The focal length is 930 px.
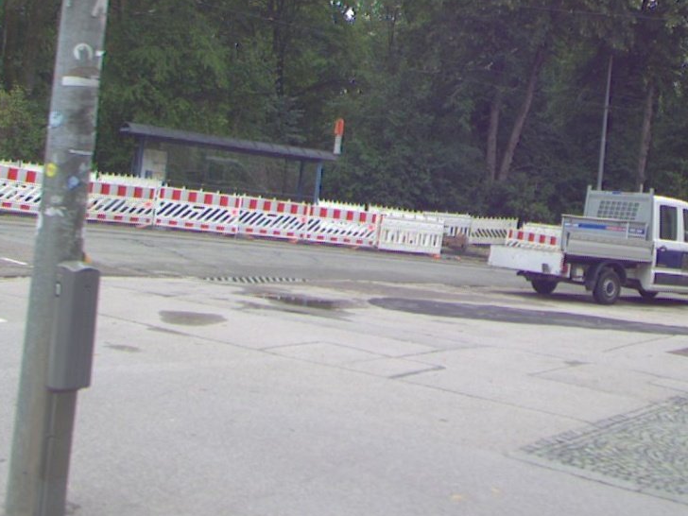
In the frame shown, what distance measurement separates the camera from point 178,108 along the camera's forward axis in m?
32.6

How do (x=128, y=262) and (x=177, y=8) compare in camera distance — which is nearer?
(x=128, y=262)

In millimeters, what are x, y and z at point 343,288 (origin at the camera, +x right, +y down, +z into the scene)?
(35, 501, 16291)

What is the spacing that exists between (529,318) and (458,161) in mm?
23114

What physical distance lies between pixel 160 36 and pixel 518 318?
2216 centimetres

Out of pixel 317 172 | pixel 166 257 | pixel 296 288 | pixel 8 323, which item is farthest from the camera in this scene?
pixel 317 172

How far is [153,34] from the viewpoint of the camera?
32265mm

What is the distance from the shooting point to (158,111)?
106 ft

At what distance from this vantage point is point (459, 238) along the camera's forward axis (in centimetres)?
3164

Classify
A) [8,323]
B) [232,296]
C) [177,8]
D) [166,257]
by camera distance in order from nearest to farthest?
[8,323] → [232,296] → [166,257] → [177,8]

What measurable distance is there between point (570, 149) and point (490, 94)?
4781mm

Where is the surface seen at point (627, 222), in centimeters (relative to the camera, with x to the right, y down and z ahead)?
(590, -69, 1881)

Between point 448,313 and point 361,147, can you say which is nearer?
point 448,313

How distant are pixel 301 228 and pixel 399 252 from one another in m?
3.17

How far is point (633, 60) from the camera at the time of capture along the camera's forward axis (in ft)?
123

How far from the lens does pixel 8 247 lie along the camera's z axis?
1646 centimetres

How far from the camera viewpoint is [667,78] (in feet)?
126

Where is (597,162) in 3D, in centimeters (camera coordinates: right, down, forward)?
(1120, -405, 3990)

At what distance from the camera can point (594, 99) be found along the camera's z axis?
158 ft

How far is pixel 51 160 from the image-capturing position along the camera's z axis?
30.2 metres

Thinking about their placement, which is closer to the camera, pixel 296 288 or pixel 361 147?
pixel 296 288

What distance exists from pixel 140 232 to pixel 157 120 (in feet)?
32.5

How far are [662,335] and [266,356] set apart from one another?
6.91 metres
